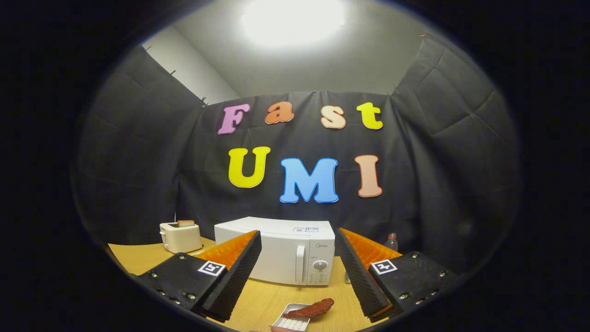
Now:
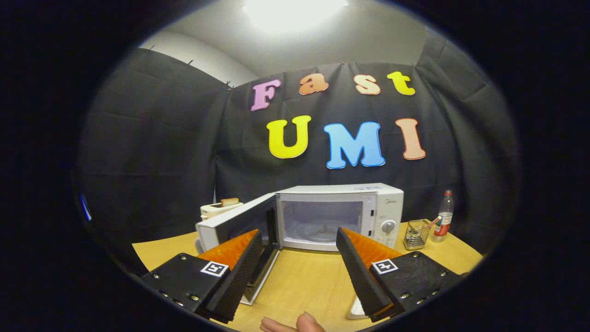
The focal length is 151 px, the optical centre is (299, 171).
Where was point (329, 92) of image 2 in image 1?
[293, 124]
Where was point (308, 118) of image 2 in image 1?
[267, 149]
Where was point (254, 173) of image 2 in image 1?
[212, 198]
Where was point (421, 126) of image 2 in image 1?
[381, 162]
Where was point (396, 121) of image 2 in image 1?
[356, 158]
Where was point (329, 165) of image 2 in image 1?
[282, 199]
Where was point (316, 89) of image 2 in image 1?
[282, 119]
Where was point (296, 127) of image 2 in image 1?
[255, 157]
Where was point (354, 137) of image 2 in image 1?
[309, 173]
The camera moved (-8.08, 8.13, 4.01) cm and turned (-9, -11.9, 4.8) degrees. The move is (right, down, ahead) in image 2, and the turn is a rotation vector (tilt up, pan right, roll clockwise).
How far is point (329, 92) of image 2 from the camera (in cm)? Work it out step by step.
In image 1: (293, 124)
Lens distortion: too large to triangulate
Estimated depth ≈ 89.5 cm
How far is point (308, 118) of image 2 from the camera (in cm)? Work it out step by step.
In image 1: (267, 149)
Lens distortion: too large to triangulate
Estimated depth ≈ 91.7 cm
